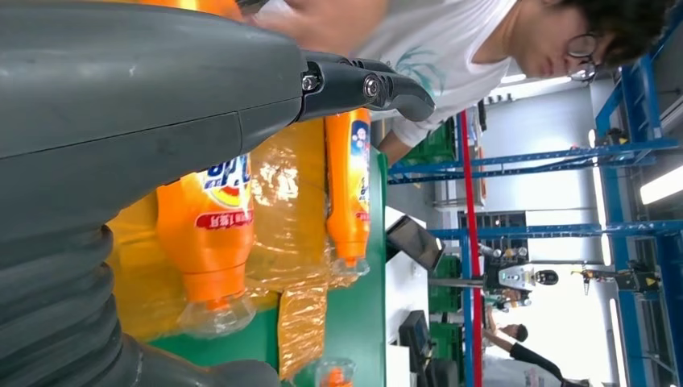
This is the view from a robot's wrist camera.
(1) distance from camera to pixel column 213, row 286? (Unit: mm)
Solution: Maybe 289 mm.
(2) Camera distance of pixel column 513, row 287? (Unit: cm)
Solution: It's roughly 403.2 cm from the lens.
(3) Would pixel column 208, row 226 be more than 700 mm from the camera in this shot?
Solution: no
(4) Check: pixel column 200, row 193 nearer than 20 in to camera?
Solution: yes
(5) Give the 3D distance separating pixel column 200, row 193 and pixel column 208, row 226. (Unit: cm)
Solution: Straight line: 2.8 cm.
